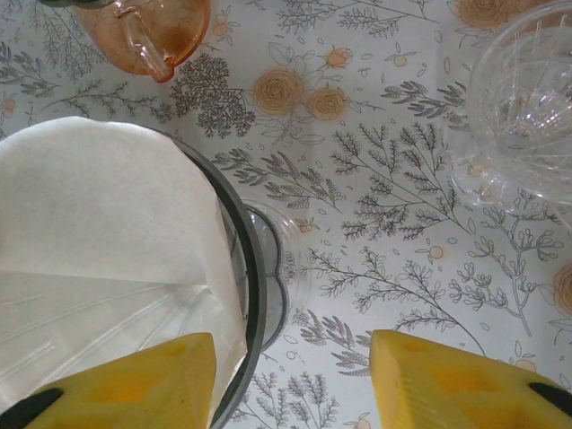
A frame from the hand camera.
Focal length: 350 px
So how far away from us is the filter seen at column 97, row 196 in this picture? In centimetres, please. Answer: 11.9 cm
Depth to point column 38, row 312, please. In centimetres, please. Answer: 12.5 cm
Of point column 22, row 337 and point column 488, row 240, which lies nearer to the camera? Answer: point column 22, row 337
Could you tell me how far apart point column 413, row 203 and the filter seen at column 97, row 196 really are? In centimetres, please. Answer: 20.9 cm
For point column 81, row 200 and point column 413, row 203, which is farther from the camera? Answer: point column 413, row 203
